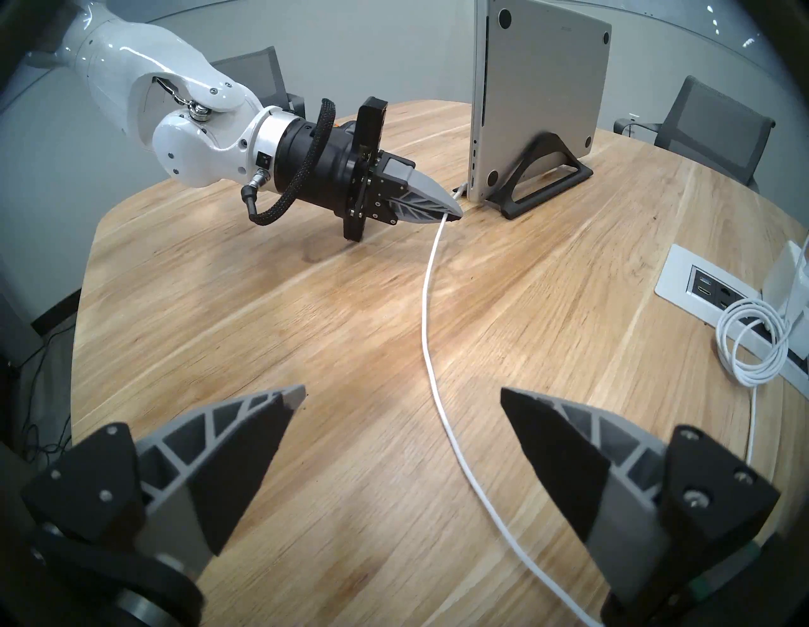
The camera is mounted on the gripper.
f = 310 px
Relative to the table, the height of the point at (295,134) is 4.8 inches.
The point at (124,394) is 0.0 inches above the table.
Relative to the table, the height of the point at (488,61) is 6.5 inches.
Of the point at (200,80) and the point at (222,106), the point at (200,80) is higher.
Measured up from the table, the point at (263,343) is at 0.0 inches.
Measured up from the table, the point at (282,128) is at 5.0 inches.
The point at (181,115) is 6.0 inches above the table.
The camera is 7.6 inches above the table.
